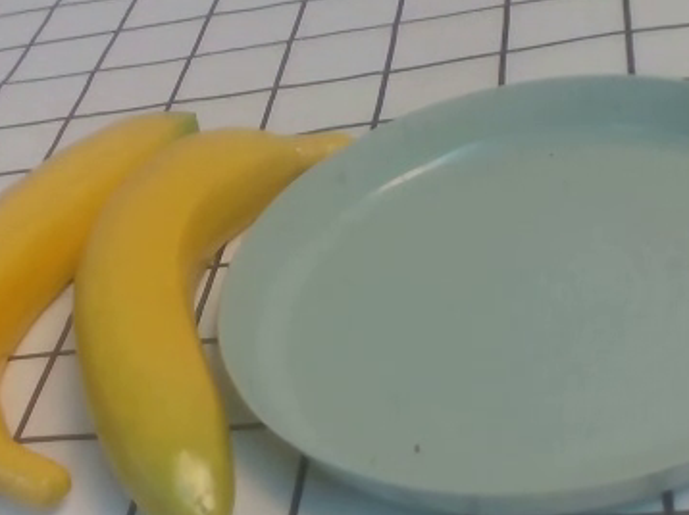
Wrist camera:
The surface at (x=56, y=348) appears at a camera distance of 36.8 centimetres.
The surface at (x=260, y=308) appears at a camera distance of 34.4 centimetres.
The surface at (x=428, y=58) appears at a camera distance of 47.6 centimetres.
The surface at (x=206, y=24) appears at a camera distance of 55.5 centimetres.
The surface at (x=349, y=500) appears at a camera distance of 28.9 centimetres.
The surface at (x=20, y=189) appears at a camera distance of 40.3 centimetres.
